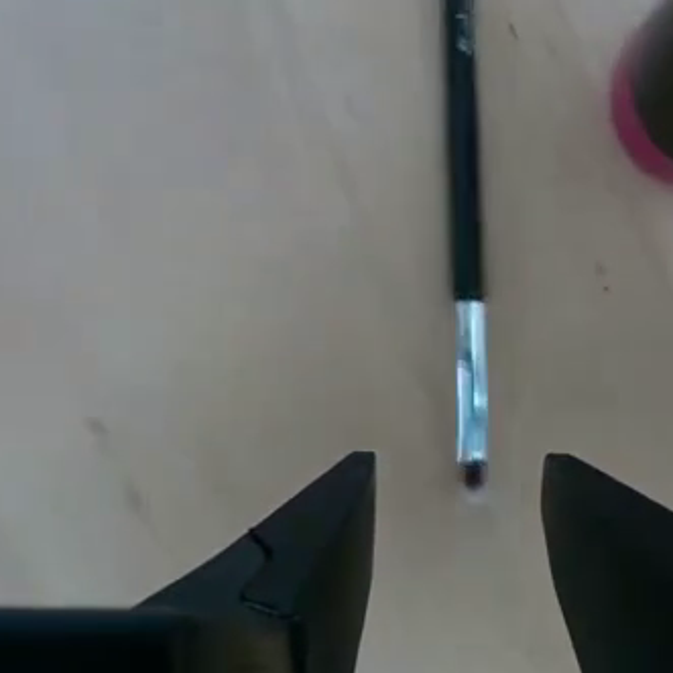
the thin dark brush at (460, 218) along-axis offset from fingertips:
0.030 m
